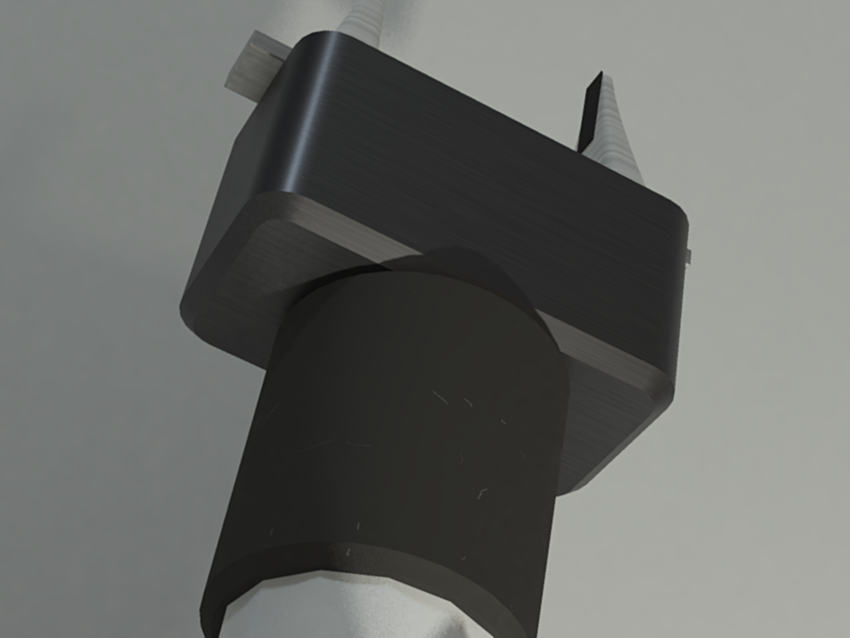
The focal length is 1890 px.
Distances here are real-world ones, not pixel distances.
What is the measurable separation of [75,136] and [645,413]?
320 millimetres

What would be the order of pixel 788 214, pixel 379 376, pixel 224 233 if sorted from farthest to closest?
1. pixel 788 214
2. pixel 224 233
3. pixel 379 376

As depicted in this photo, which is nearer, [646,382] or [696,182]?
[646,382]

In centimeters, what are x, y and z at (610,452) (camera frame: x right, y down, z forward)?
(4.2, 3.0, 42.5)

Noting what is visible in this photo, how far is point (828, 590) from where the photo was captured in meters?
0.543

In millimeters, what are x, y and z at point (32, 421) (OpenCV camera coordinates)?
(-122, 32, 587)

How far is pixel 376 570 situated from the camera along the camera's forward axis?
341 millimetres

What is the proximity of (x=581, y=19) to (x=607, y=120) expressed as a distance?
0.234m

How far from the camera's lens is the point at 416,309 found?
381mm

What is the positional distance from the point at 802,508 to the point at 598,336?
0.595ft

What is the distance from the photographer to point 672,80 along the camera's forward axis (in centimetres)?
68.3

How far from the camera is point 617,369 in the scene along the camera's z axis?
406mm

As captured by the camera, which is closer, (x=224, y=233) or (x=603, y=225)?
(x=224, y=233)

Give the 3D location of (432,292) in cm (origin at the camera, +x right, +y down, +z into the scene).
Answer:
(0.1, -0.5, 38.4)

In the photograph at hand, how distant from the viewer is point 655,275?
0.425 meters

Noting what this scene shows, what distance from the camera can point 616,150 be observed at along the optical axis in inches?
18.44

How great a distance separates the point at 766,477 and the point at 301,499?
0.252 m

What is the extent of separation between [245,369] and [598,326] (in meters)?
0.215

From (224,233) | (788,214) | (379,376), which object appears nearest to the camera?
(379,376)

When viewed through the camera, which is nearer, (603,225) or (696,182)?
(603,225)

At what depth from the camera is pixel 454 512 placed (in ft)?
1.151

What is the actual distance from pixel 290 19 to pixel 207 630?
38.3cm

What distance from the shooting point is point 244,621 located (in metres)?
0.346
